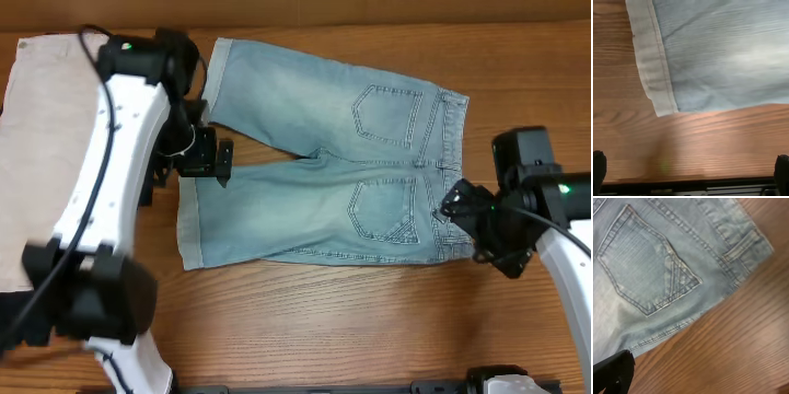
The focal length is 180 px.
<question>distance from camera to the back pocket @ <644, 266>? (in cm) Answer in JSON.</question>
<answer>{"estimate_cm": 26.6}</answer>
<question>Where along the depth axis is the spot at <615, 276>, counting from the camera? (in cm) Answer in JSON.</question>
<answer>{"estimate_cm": 29.4}</answer>
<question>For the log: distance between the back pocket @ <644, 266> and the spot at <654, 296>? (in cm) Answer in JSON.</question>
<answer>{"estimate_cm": 4.6}</answer>
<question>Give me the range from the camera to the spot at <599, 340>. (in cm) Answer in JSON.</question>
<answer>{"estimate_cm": 35.9}</answer>
